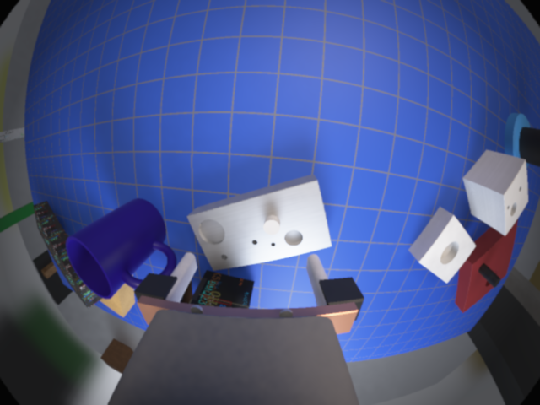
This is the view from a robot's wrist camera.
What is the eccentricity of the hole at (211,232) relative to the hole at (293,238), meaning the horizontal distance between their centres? 73 millimetres
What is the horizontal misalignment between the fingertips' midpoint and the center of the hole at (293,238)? 31 millimetres
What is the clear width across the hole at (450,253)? 32 millimetres
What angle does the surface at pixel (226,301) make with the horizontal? 90 degrees
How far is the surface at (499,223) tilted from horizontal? 90 degrees
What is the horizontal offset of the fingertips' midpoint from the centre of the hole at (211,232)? 46 millimetres
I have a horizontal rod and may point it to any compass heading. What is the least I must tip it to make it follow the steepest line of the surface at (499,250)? 0 degrees
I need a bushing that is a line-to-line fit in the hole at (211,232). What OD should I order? 26 millimetres
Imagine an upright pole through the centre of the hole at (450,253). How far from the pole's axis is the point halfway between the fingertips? 221 millimetres
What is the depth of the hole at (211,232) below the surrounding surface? 5 millimetres
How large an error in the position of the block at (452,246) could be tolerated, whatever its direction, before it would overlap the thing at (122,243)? 250 millimetres
